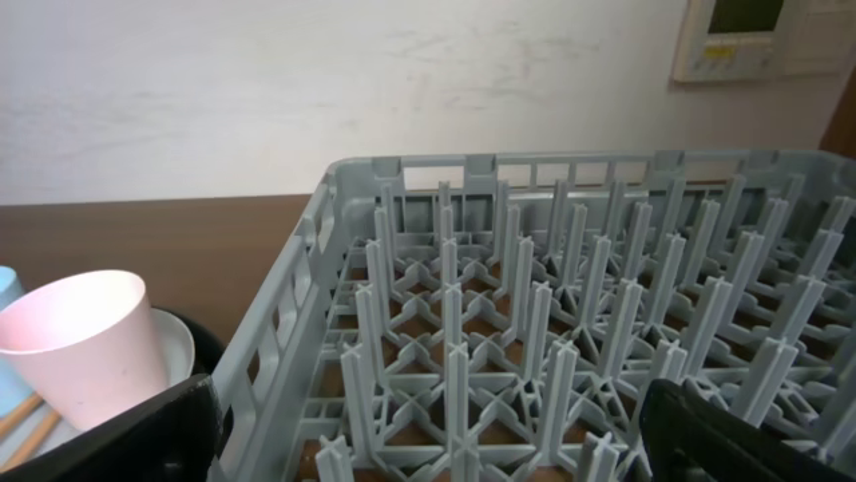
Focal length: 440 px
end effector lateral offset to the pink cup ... Left 18 centimetres
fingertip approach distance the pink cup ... 12 centimetres
